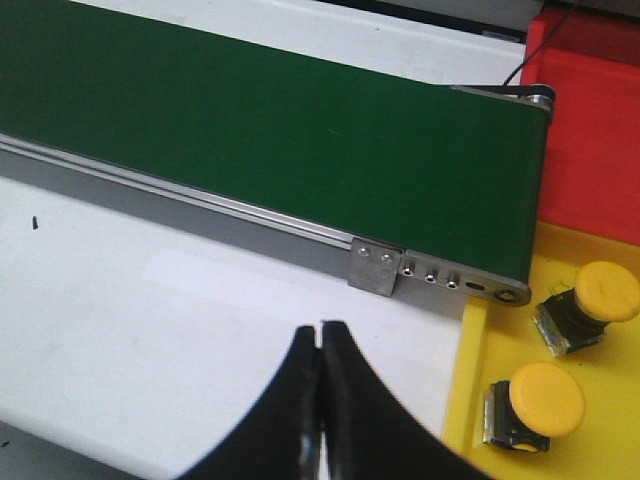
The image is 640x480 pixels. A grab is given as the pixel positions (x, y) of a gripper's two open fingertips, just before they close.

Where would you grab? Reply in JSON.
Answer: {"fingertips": [[496, 361], [563, 461]]}

